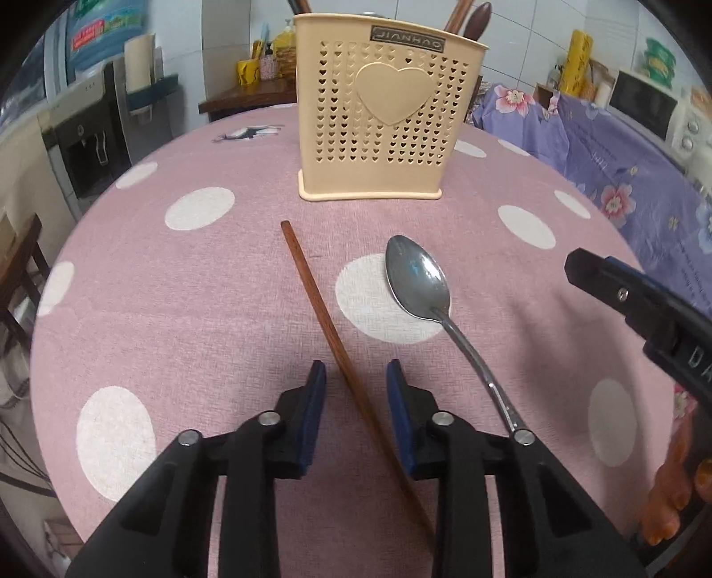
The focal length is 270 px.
Check whether the distance from the camera to pixel (359, 384) exceeds 9.1 cm.
Answer: yes
How far from the camera would you say the raised heart at (385, 107) is? Give it in centimeters.
Answer: approx. 15.9 cm
How far is the long brown wooden chopstick at (317, 296) from me, looking through this camera? Give it in centimeters.
Answer: approx. 15.2 cm
Is pixel (510, 380) less than 7.5 cm away from where the picture was taken?
Answer: no
How far does pixel (447, 363) lie from the point of view of this shot? Give it in centimeters.
Answer: approx. 13.8 cm
Is pixel (344, 519) further back in the scene than pixel (349, 322)?
Answer: no
Give me the difference in range between pixel (357, 80) and pixel (360, 484), the first being farther. Give it in centimeters.
Answer: approx. 4.0 cm
